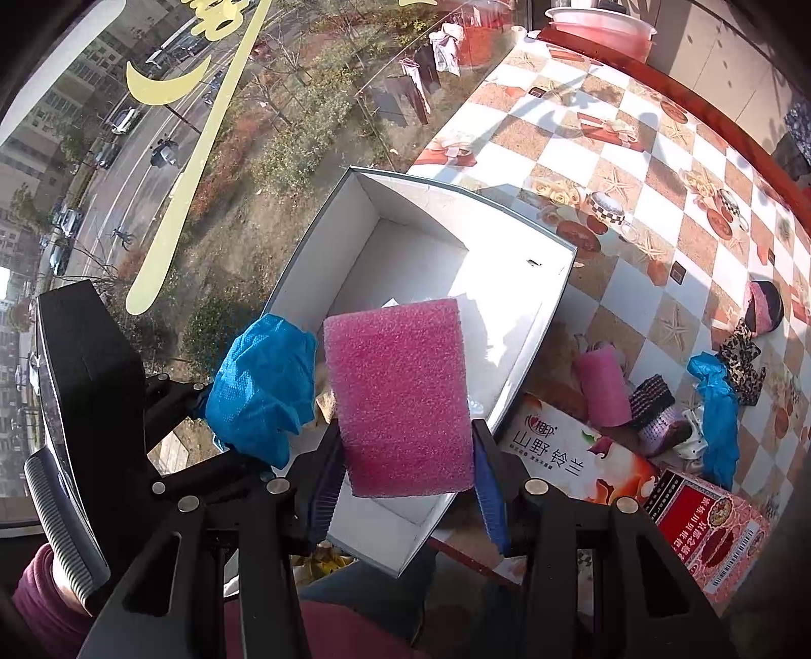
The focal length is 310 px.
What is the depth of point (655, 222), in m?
0.260
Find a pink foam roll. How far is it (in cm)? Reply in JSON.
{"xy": [598, 369], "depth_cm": 23.1}
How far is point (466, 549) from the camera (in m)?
0.272
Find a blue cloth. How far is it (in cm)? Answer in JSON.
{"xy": [263, 390], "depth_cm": 13.6}
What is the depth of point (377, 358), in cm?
10.6
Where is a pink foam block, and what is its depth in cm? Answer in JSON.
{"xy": [395, 362], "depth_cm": 10.6}
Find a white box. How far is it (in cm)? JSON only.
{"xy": [406, 239], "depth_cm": 32.1}
